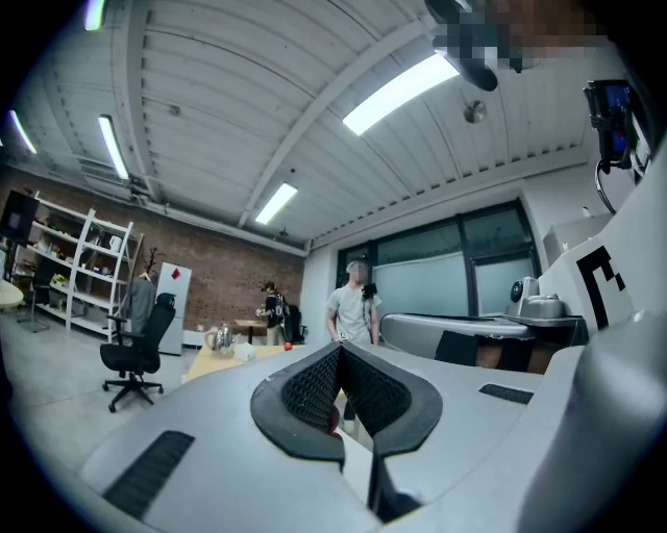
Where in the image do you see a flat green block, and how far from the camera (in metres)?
Not in the image

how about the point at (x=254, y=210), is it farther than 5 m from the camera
No

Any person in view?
Yes

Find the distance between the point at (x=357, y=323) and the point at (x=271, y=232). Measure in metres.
3.26

